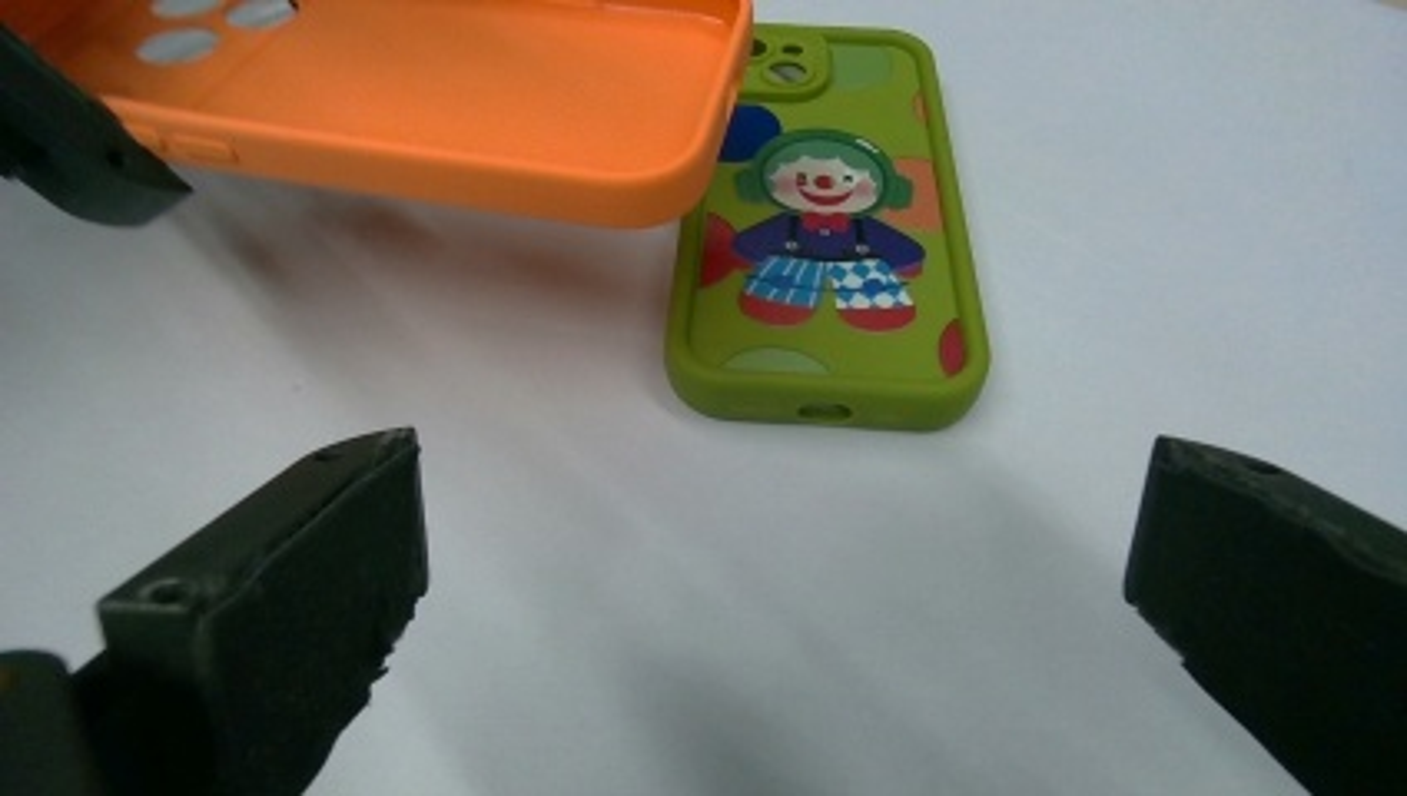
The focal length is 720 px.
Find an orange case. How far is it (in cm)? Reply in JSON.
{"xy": [516, 107], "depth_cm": 15.0}
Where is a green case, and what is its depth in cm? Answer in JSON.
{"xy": [827, 330], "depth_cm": 17.0}
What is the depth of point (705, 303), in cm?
17.5
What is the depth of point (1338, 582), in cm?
6.3
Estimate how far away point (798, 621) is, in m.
0.14
